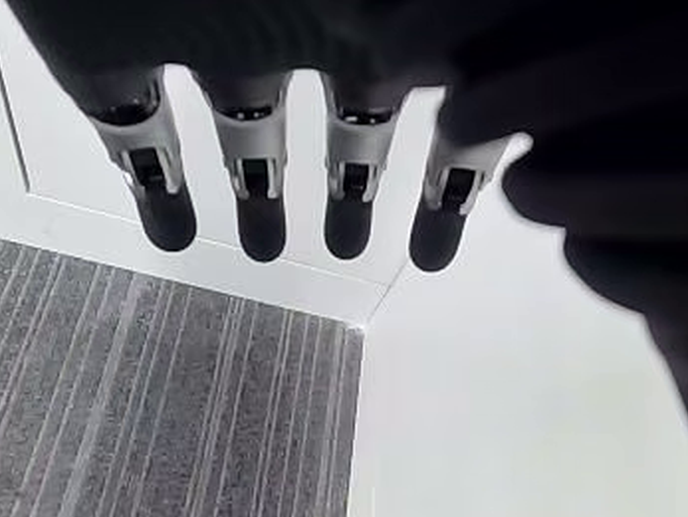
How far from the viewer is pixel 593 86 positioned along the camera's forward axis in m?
0.062

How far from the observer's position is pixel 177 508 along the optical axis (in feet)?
1.934

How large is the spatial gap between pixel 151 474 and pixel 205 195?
0.946ft

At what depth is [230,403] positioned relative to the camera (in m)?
0.664

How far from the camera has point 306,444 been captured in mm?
657

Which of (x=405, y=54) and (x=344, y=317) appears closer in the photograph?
(x=405, y=54)

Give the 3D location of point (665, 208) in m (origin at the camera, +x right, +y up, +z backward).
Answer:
(0.033, 0.005, -0.062)

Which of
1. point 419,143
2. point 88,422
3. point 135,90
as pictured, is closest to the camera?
point 135,90

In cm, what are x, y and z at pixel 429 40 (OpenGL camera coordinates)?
(0.9, 2.3, -6.7)

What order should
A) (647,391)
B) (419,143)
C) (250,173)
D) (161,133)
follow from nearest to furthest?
(161,133), (250,173), (647,391), (419,143)

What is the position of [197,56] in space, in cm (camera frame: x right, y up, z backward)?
(-1.9, 2.6, -8.1)

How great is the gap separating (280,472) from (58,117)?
1.321 ft

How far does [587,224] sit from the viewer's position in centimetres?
7.0

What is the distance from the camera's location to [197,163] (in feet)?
1.793

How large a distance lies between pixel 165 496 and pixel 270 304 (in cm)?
25.1

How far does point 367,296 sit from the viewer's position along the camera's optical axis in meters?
0.695

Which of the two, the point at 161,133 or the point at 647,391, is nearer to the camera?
the point at 161,133

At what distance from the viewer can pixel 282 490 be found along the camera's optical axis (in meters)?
0.623

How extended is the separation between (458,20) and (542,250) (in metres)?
0.308

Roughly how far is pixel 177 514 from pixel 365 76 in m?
0.603

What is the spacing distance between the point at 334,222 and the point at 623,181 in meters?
0.128

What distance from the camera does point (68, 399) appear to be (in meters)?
0.623

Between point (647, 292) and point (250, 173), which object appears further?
point (250, 173)
